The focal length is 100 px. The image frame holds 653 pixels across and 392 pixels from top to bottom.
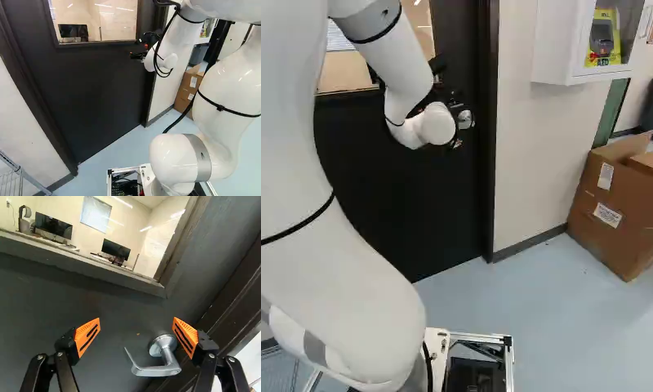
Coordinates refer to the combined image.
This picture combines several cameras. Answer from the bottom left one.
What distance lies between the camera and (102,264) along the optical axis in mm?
155

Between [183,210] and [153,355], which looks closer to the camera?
[183,210]

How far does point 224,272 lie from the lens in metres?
0.213

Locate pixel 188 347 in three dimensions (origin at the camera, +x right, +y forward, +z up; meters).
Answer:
(0.073, 0.131, -0.067)

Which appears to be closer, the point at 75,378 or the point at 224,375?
the point at 224,375

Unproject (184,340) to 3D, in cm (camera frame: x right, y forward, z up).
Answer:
(7.3, 14.2, -6.3)

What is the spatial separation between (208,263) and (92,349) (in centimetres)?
31.0

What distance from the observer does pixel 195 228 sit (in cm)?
15.3

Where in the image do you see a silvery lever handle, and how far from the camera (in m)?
[157,372], 0.206 m

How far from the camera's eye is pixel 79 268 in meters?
0.139

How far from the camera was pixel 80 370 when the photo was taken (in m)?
0.246

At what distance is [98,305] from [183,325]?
14.9 cm

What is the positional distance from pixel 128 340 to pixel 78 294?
15.8cm

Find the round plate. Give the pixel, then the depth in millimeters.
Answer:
[155,346], 265 millimeters

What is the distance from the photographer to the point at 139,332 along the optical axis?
0.782 ft

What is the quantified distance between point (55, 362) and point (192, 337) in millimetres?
156

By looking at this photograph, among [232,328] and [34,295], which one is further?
[232,328]

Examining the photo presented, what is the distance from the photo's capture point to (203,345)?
11.0 cm

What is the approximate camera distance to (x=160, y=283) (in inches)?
7.65
